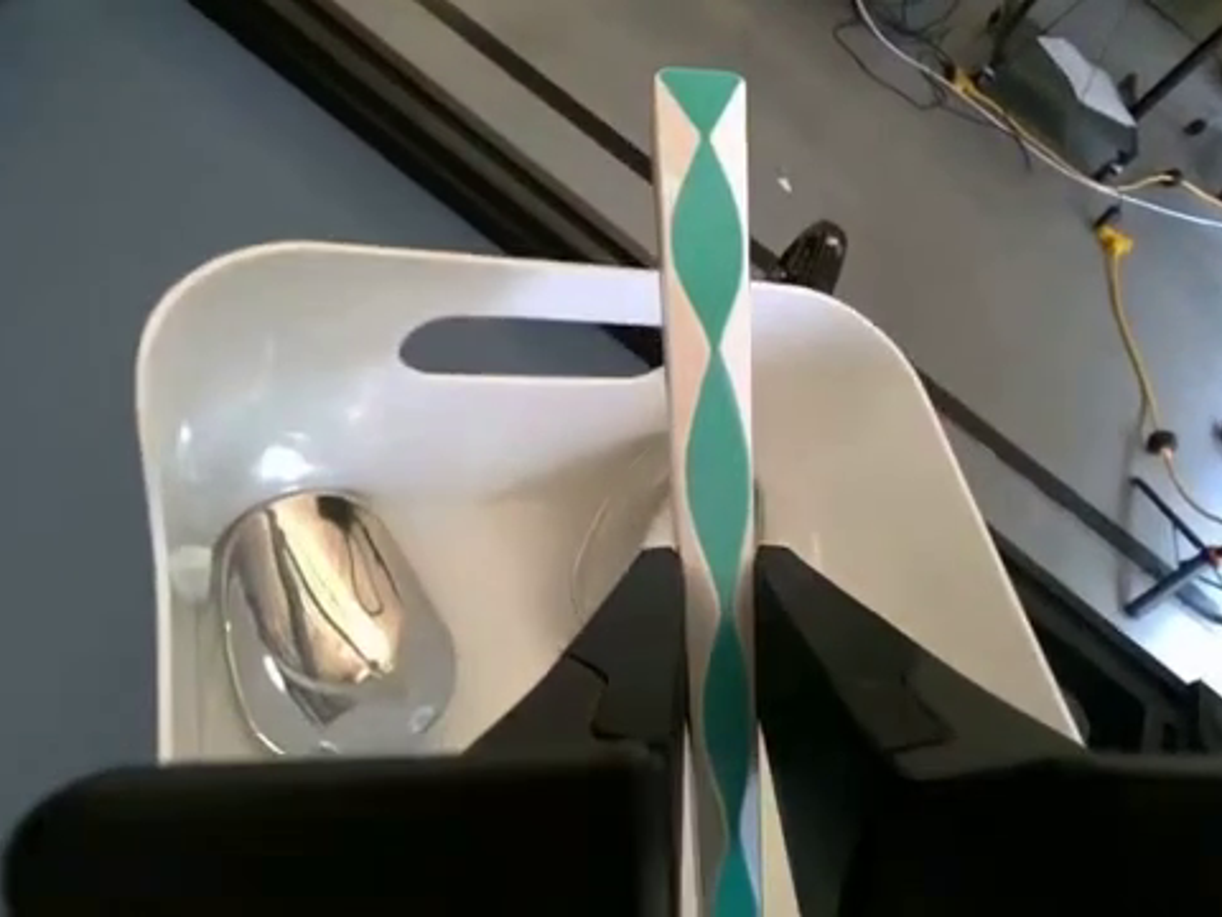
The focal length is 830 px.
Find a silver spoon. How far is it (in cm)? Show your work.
Location: (337, 638)
Endpoints: (227, 653), (427, 603)
Size in pixels = √((427 - 227)² + (653 - 603)²) = 206 px
Real size ≈ 4.2 cm
Distance = focal length × real size / size in pixels = 830 × 4.2 / 206 = 16.9 cm
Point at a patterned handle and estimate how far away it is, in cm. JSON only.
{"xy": [698, 123], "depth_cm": 9.5}
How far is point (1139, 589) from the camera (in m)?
1.751
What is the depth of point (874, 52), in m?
2.459
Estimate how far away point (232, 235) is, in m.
0.222
